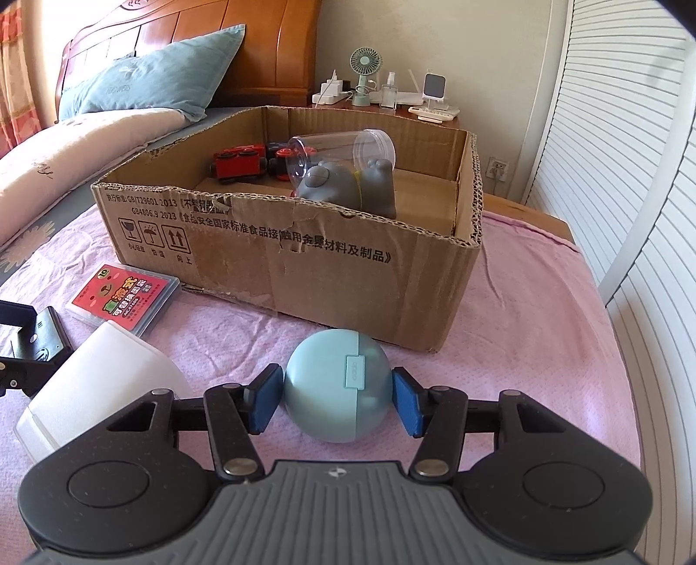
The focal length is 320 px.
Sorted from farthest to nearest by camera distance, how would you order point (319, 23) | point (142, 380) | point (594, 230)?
point (319, 23), point (594, 230), point (142, 380)

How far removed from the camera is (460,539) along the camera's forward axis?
3.8 cm

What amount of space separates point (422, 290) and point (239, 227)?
0.094 meters

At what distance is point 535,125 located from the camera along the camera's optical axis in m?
0.887

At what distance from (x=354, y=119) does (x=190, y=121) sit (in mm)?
736

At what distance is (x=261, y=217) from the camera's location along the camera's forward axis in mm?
145

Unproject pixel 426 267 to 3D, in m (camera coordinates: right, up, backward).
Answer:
(0.038, 0.013, -0.134)

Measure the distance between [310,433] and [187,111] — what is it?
99.4cm

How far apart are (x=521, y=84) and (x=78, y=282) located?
1.299 m

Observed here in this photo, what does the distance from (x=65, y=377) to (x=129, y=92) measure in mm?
1145

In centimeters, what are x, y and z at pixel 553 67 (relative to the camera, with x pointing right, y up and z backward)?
(74.5, 79.7, -70.8)

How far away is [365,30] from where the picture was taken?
854mm

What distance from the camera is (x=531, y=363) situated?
0.173 metres

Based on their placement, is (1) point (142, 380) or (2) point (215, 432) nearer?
(2) point (215, 432)

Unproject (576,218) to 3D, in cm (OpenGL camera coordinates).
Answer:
(60.3, 20.2, -63.6)

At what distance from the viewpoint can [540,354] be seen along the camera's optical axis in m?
0.179

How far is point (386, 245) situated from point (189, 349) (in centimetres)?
12.4

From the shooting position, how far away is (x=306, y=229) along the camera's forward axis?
0.143 metres

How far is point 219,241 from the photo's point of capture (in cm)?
16.6

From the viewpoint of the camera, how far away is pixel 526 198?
1.038 metres

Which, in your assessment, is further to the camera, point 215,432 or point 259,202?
point 259,202

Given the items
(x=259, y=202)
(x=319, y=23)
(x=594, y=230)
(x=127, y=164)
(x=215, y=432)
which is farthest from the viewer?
(x=319, y=23)

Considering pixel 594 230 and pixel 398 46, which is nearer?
pixel 594 230
